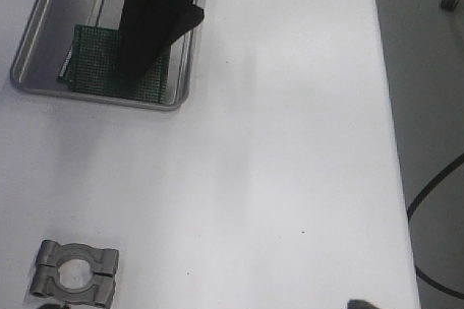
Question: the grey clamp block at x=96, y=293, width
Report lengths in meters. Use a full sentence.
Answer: The physical width of the grey clamp block at x=96, y=293 comes out to 0.053 metres.

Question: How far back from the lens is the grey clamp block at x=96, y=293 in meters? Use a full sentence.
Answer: The range from the camera to the grey clamp block at x=96, y=293 is 0.327 metres.

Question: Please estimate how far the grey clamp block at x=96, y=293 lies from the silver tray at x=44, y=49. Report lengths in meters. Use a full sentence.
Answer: The Euclidean distance from the grey clamp block at x=96, y=293 to the silver tray at x=44, y=49 measures 0.236 metres.

